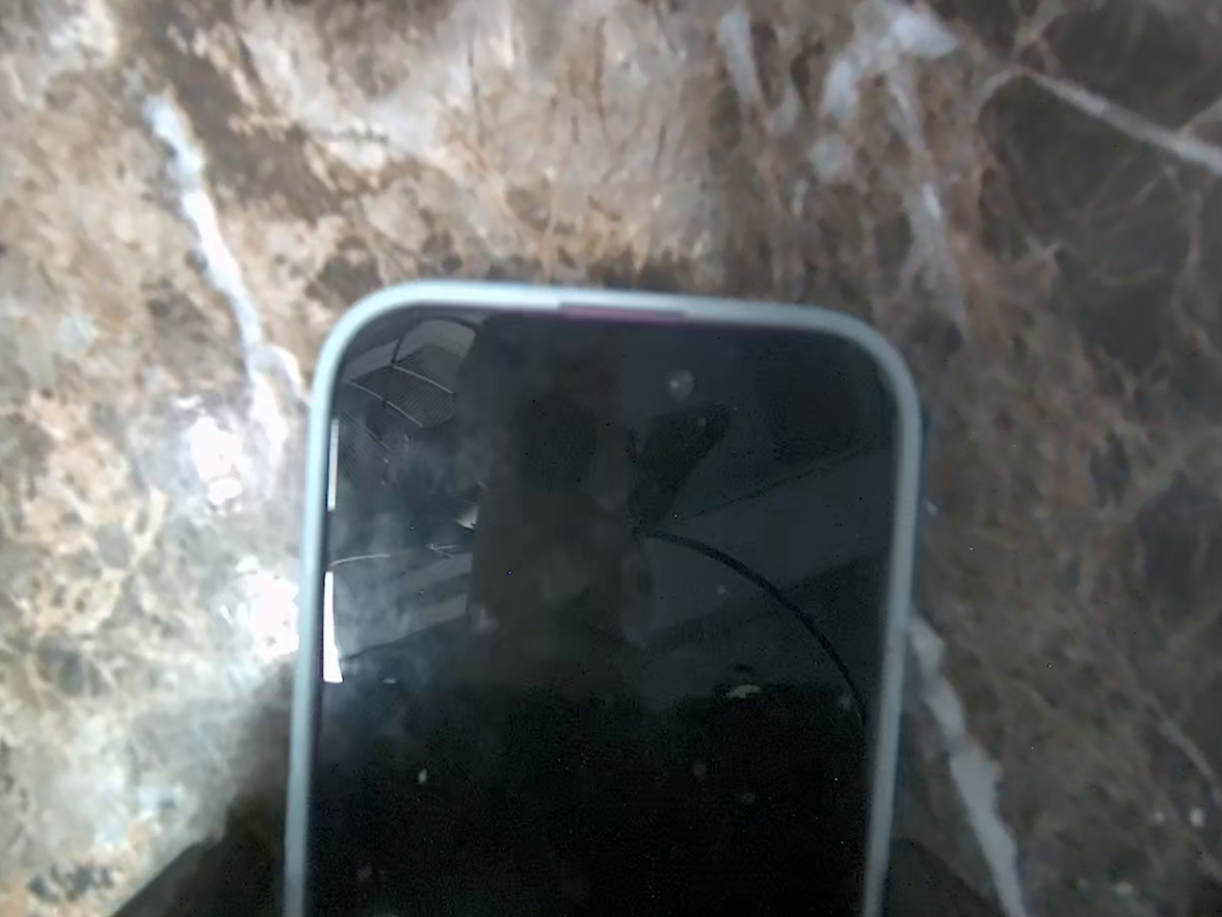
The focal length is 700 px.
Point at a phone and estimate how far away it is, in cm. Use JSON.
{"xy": [614, 483], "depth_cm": 9.2}
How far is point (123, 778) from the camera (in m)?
0.097
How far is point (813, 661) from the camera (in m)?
0.093
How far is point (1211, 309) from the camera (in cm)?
9.7
